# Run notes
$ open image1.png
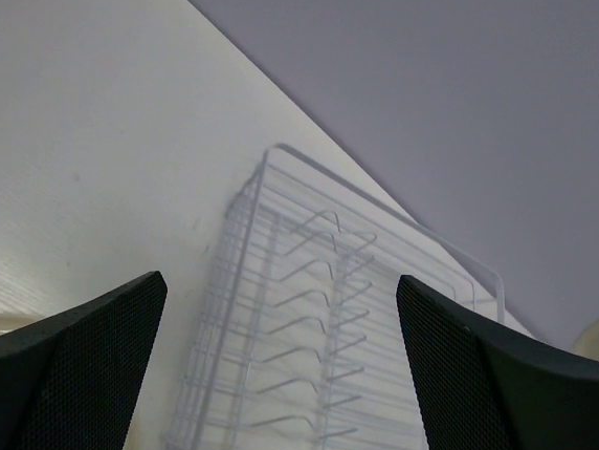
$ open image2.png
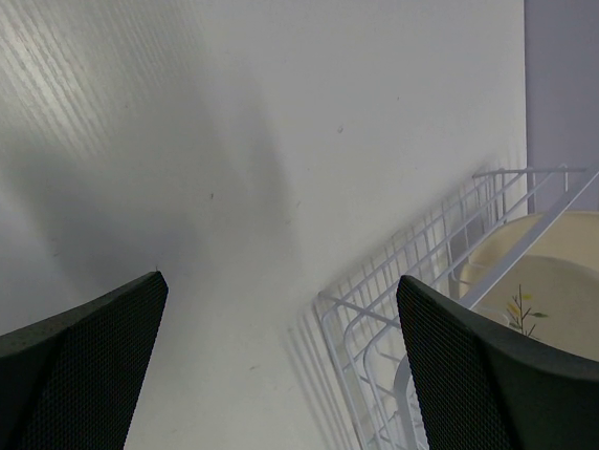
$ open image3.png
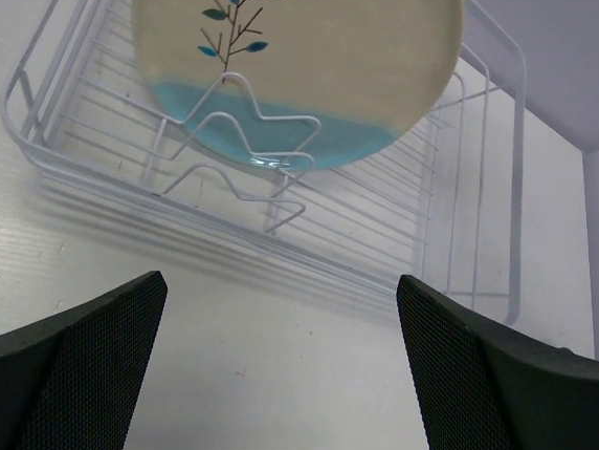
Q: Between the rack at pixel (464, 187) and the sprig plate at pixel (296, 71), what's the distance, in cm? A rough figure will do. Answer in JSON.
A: {"result_cm": 35}
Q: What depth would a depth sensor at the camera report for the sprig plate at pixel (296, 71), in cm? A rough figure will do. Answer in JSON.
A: {"result_cm": 27}
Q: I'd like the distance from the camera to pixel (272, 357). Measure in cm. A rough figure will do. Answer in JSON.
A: {"result_cm": 35}
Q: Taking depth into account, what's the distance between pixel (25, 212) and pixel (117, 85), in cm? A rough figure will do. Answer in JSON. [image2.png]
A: {"result_cm": 8}
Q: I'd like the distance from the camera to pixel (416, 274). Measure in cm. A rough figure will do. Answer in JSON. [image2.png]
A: {"result_cm": 41}
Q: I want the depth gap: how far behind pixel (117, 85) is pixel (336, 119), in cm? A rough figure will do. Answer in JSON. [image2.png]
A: {"result_cm": 9}
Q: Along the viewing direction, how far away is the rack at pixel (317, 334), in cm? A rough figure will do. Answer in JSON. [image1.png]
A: {"result_cm": 49}
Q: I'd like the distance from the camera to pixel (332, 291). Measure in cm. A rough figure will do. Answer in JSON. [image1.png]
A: {"result_cm": 53}
